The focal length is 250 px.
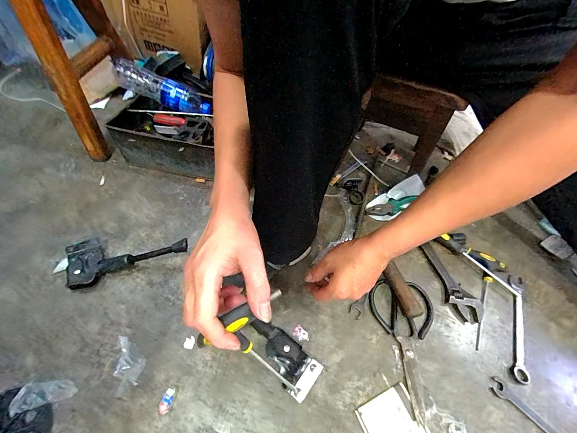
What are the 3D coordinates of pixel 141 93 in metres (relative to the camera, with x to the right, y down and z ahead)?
(-0.381, -0.318, 0.648)

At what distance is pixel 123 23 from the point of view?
0.855 meters

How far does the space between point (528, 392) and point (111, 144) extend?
103.3 centimetres

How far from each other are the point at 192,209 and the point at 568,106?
2.006ft

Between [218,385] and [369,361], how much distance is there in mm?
255

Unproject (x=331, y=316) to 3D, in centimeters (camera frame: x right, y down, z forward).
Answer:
(8.1, 18.7, 46.9)

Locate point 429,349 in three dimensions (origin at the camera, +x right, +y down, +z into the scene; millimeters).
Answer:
(254, 239, 449)

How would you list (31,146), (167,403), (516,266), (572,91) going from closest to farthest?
(572,91)
(167,403)
(516,266)
(31,146)

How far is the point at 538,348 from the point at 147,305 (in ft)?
2.382

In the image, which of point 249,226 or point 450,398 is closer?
point 249,226

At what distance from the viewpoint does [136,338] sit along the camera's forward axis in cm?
42.4

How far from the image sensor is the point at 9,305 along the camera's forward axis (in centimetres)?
43.3

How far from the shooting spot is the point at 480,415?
39.9 centimetres

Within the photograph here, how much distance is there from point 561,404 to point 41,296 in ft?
3.000

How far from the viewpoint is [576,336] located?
0.480m

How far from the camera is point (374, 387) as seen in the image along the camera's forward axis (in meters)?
0.411

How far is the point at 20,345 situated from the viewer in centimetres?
40.9

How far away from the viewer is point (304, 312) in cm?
47.1

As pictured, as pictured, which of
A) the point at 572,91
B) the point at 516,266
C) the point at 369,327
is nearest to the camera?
the point at 572,91

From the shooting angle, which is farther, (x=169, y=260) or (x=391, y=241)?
(x=169, y=260)

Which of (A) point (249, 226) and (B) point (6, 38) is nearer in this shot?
(A) point (249, 226)

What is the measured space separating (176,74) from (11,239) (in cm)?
67.9

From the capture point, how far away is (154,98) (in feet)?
2.167
